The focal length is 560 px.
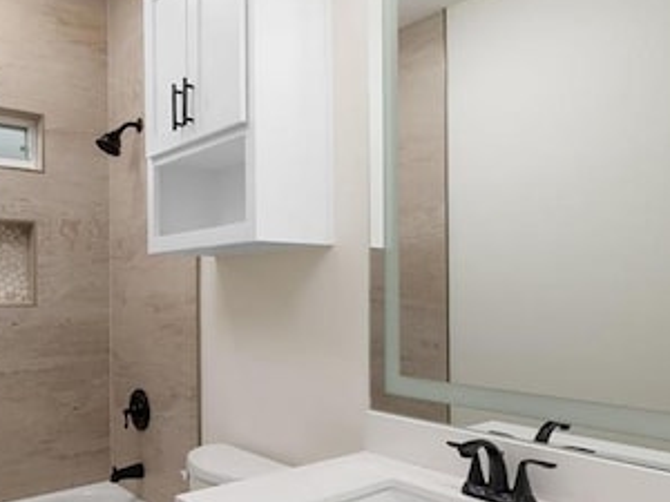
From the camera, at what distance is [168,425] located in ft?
7.55

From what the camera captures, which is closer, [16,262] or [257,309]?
[257,309]

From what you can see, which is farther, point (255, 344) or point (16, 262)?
point (16, 262)

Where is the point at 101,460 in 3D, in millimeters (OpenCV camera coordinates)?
(-1182, 1060, 2653)

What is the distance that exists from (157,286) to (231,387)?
2.24 feet

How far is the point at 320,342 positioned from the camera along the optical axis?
1680mm

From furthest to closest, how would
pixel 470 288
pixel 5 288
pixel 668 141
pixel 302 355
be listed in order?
pixel 5 288, pixel 302 355, pixel 470 288, pixel 668 141

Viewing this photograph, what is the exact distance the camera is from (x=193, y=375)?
2.19 m

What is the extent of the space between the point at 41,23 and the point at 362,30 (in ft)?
5.96

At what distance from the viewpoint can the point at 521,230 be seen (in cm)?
132

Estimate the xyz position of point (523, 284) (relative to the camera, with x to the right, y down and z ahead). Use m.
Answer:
(0.42, 0.08, 1.31)

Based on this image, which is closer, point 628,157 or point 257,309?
point 628,157

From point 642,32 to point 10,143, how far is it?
2549 mm

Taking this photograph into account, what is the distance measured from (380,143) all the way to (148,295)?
140 cm

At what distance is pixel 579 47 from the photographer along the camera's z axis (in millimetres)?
1246

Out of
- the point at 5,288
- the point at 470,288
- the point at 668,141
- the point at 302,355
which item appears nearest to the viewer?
the point at 668,141

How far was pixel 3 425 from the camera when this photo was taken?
236 cm

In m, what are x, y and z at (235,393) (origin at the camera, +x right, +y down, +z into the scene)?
(-0.37, 0.52, 1.96)

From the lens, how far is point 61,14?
2.70 metres

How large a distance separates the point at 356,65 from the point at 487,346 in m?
0.86

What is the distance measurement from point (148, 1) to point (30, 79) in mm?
1053

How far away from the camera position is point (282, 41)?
158 cm

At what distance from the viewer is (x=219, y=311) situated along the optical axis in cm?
207
